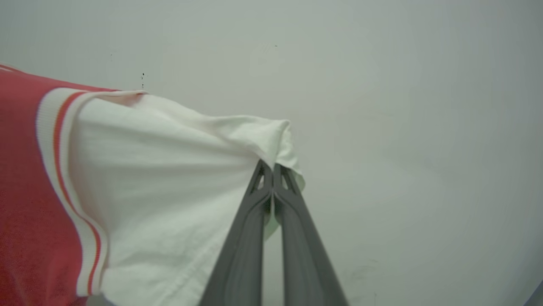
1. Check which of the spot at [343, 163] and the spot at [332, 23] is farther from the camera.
the spot at [343, 163]
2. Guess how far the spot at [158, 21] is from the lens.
approximately 44.4 cm
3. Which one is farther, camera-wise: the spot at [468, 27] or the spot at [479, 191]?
the spot at [479, 191]
